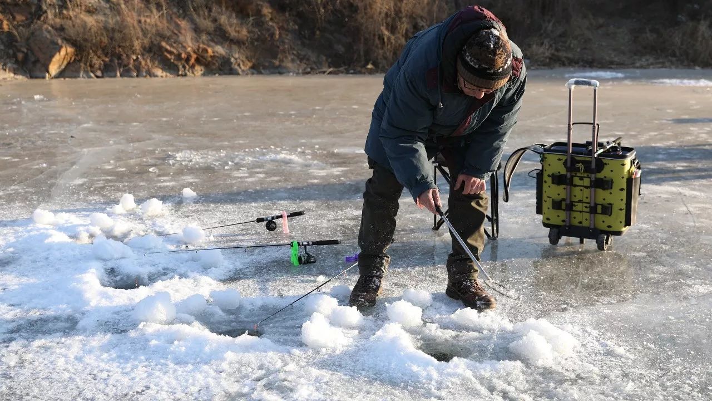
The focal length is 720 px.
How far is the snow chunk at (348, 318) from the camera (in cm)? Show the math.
Endpoints: (328, 317), (363, 319)
True size: about 16.6 cm
Size in pixels = sqrt((363 - 328)^2 + (319 - 317)^2) = 35 px
Distance from the camera = focal length * true size / size in pixels = 720 * 16.6 / 35 = 341.5 cm
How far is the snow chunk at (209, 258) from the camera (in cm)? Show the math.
Endpoints: (199, 259), (223, 259)
True size: about 14.6 cm
Size in pixels = 223 - 199 = 24 px
Distance from the camera = focal length * true size / size in pixels = 720 * 14.6 / 24 = 438.0 cm
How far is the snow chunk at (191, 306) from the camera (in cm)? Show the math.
Endpoints: (177, 312), (205, 298)
True size: about 16.2 cm
Size in pixels = sqrt((205 - 177)^2 + (312 - 298)^2) = 31 px
Distance from the camera = focal length * true size / size in pixels = 720 * 16.2 / 31 = 376.3 cm
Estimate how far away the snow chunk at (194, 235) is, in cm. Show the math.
Endpoints: (181, 234), (205, 234)
True size: about 15.5 cm
Size in pixels = 205 - 181 = 24 px
Distance from the camera = focal length * true size / size in pixels = 720 * 15.5 / 24 = 465.0 cm
